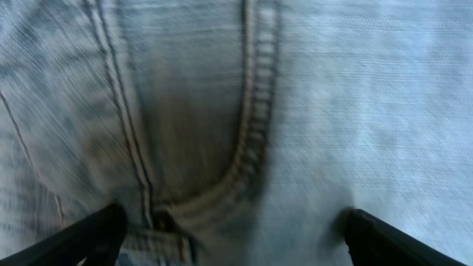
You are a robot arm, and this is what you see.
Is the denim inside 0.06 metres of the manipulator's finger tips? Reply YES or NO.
YES

